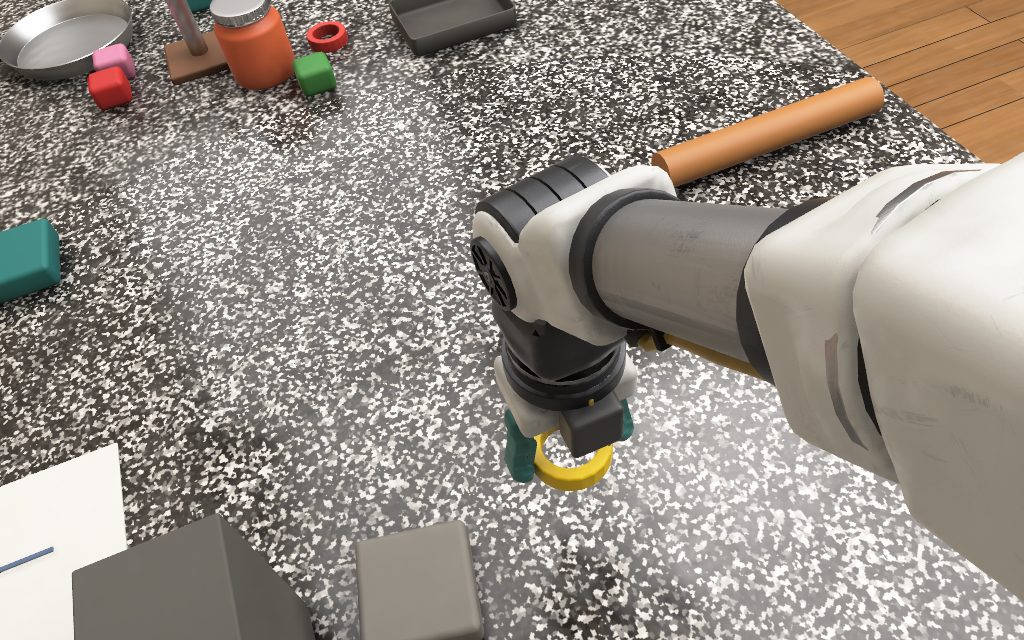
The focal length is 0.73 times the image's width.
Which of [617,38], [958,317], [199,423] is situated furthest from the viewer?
[617,38]

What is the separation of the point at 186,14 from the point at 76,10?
0.996 ft

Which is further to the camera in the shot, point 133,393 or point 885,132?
point 885,132

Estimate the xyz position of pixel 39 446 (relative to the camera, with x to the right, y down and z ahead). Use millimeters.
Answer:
(-453, 121, 726)

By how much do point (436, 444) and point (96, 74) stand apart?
77.6 cm

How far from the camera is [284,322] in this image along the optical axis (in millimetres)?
793

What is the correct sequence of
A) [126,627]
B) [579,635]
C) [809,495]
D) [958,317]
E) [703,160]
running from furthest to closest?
[703,160], [809,495], [579,635], [126,627], [958,317]

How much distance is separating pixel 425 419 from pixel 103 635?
0.327 metres

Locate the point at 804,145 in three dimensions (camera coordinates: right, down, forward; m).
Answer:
(0.342, -0.204, 0.885)

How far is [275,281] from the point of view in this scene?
2.726ft

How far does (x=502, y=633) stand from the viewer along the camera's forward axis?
58.0 centimetres

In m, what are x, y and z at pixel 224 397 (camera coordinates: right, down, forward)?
(-0.282, 0.076, 0.741)

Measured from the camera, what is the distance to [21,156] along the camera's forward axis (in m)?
1.017

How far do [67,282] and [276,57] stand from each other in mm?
403

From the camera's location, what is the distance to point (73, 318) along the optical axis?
0.825 metres

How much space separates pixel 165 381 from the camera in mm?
760

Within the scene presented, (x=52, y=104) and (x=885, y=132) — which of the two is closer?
(x=885, y=132)

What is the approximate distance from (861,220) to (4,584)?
2.421 feet

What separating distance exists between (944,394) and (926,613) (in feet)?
1.735

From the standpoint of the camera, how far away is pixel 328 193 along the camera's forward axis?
91.2 cm

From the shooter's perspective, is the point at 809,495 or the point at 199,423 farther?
the point at 199,423

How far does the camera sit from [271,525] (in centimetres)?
65.3

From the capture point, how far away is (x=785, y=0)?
109.67 inches
